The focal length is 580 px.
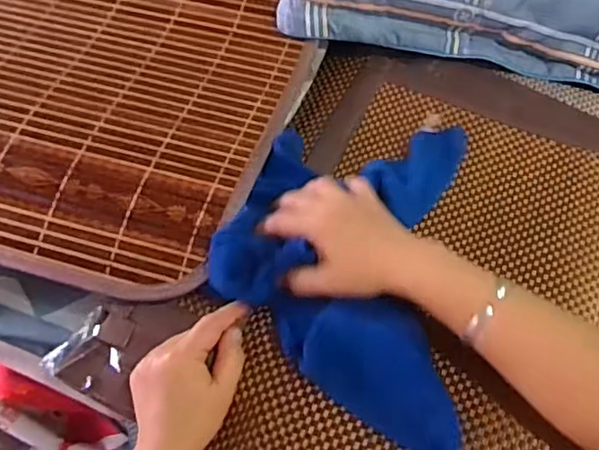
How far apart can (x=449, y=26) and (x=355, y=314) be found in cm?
33.8

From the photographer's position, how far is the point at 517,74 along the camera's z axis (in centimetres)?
61.7

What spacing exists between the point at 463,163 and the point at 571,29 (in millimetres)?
186

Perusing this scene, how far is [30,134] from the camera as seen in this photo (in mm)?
575

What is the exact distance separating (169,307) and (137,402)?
0.087m

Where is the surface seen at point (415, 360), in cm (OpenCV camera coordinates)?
(8.9, 10.3, 43.7)

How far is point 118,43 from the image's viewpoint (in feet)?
2.105

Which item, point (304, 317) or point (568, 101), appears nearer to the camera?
point (304, 317)

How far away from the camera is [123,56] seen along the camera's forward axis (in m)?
0.630

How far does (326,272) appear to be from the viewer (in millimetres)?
464

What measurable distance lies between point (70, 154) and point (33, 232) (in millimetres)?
79

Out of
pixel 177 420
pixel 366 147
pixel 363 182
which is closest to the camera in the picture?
pixel 177 420

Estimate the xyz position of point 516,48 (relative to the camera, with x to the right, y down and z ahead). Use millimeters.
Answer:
(242, -197, 627)

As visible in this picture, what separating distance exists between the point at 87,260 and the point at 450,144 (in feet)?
1.169

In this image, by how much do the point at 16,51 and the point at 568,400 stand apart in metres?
0.628

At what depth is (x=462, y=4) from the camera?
0.582 m

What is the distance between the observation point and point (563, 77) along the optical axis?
1.999ft

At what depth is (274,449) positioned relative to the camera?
458 millimetres

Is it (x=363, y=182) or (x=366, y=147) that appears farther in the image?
(x=366, y=147)

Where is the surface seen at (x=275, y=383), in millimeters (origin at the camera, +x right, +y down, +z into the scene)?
(-18, 127, 469)

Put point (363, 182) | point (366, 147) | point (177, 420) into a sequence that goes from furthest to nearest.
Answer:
point (366, 147), point (363, 182), point (177, 420)

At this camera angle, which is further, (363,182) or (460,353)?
(363,182)

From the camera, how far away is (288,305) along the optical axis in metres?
0.474
